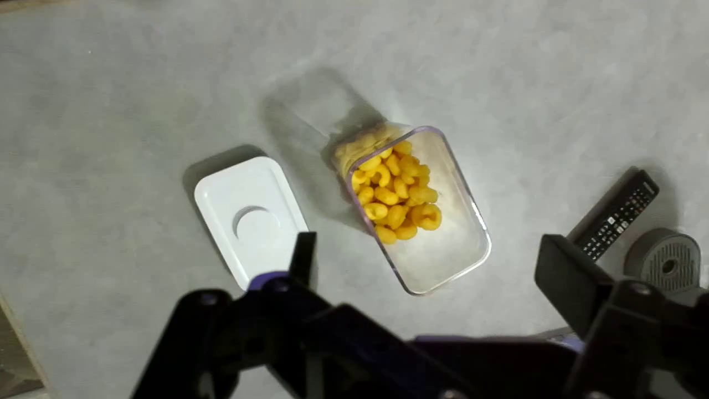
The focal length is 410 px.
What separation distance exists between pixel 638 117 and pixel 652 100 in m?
0.030

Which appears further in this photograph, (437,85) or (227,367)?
(437,85)

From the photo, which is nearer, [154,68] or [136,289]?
[154,68]

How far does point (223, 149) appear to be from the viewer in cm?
48.4

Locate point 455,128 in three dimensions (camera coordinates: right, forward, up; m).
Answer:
(0.133, 0.536, 0.097)

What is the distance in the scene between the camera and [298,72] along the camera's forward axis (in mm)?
478

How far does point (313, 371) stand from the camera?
9.7cm

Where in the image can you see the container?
(471, 200)

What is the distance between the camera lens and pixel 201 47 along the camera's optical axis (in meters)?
0.452

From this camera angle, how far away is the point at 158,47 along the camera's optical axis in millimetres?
444

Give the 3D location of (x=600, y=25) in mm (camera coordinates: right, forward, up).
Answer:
(326, 540, 235)

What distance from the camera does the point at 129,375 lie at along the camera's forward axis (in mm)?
544

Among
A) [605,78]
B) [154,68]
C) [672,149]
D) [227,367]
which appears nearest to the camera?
[227,367]

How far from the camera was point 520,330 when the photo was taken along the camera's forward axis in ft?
2.122

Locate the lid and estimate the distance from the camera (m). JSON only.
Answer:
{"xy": [252, 221], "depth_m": 0.506}

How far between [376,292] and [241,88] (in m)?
0.323

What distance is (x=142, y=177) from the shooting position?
1.564 ft

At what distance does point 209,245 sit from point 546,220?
0.477 metres

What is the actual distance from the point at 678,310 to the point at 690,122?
0.664 metres
